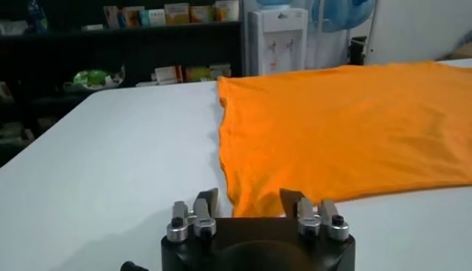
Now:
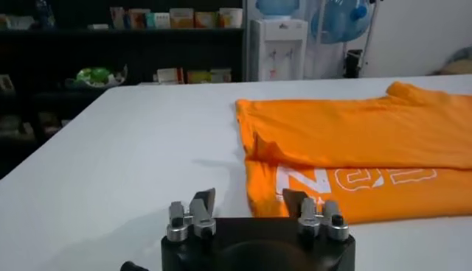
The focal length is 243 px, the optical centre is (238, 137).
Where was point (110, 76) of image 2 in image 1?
[107, 77]
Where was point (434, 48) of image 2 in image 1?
[444, 30]
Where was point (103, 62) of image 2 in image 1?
[99, 63]
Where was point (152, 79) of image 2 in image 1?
[150, 79]
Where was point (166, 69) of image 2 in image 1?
[164, 68]
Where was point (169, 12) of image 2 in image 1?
[164, 8]
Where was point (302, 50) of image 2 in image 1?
[302, 40]
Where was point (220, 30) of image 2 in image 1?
[217, 24]
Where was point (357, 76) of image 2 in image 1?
[361, 64]
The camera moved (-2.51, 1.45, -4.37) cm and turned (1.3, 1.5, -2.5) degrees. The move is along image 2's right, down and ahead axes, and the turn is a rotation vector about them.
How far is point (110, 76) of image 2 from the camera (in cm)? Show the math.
In image 1: (107, 77)
Lens distortion: small
Corrected for the turn = (107, 77) rotated by (-1.3, -1.5, 2.5) degrees = (102, 76)
Disparity in x = 102 − 110 = -8 px, too small to triangulate
Depth ≈ 152.9 cm
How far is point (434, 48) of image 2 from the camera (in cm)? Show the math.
In image 1: (444, 30)
Lens distortion: small
Corrected for the turn = (444, 30) rotated by (-1.3, -1.5, 2.5) degrees = (436, 47)
Disparity in x = 436 − 434 = 2 px, too small to triangulate
Depth ≈ 197.4 cm
